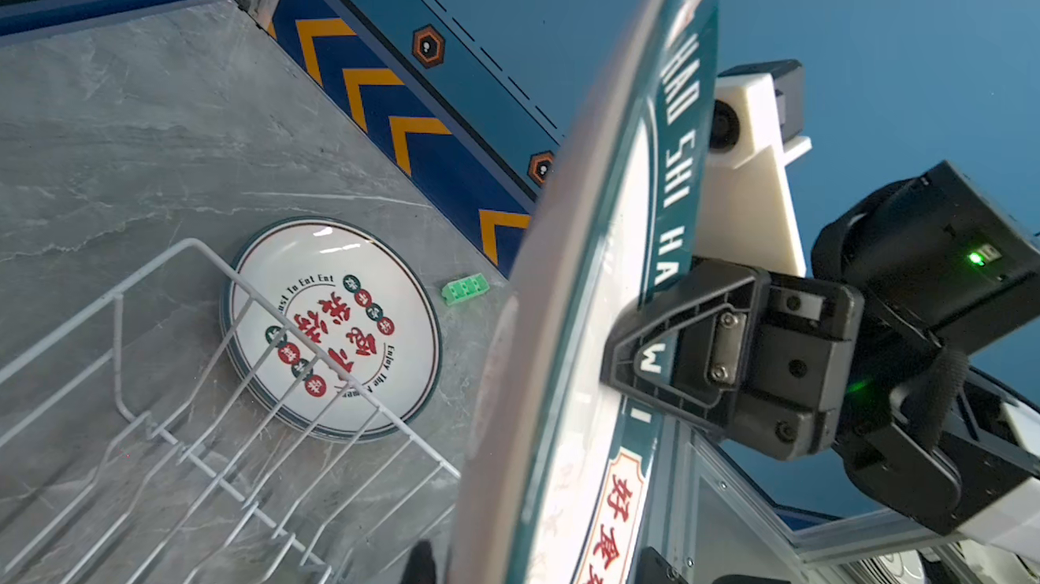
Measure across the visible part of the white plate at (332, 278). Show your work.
Physical size: about 18.8 cm
Edges: (329, 437), (343, 224)
Apparent size = sqrt((343 - 329)^2 + (437 - 224)^2) = 213 px
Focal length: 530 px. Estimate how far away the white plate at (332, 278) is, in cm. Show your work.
Distance = focal length * physical size / apparent size = 530 * 18.8 / 213 = 46.8 cm
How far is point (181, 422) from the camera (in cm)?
37.0
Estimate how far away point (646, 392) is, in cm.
20.2
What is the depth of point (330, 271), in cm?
48.9
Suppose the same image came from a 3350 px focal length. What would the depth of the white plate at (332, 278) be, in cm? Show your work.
Distance = focal length * physical size / apparent size = 3350 * 18.8 / 213 = 295.7 cm
